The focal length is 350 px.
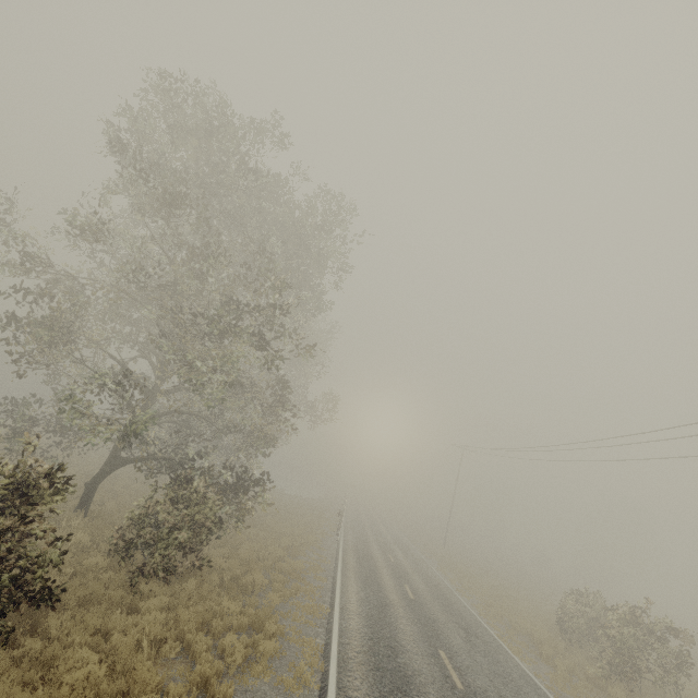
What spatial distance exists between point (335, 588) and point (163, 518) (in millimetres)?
8623

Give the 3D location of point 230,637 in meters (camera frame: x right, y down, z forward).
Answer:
(-2.75, 6.71, 8.12)

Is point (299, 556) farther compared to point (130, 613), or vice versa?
point (299, 556)

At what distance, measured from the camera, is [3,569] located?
6352 millimetres

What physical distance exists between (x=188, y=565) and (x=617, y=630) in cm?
1698

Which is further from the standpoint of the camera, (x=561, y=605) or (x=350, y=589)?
(x=561, y=605)

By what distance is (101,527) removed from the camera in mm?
12492

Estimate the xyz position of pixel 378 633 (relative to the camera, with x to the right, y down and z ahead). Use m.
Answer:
(1.00, 9.50, 11.66)

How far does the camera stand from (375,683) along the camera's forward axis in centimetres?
871

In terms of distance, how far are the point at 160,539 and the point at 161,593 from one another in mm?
1373

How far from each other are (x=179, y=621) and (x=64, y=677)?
369 centimetres

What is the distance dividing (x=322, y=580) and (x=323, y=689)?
8.28 metres

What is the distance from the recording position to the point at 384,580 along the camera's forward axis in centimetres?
1819

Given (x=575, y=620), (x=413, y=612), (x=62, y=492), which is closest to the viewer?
(x=62, y=492)

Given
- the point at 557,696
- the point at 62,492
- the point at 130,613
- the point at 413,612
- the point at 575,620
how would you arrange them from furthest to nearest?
the point at 575,620
the point at 413,612
the point at 557,696
the point at 130,613
the point at 62,492

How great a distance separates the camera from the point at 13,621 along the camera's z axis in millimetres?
6312

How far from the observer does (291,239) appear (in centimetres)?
1727

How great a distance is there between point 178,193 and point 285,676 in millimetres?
13865

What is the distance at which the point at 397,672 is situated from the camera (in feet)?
31.2

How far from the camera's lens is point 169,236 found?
12.6 meters
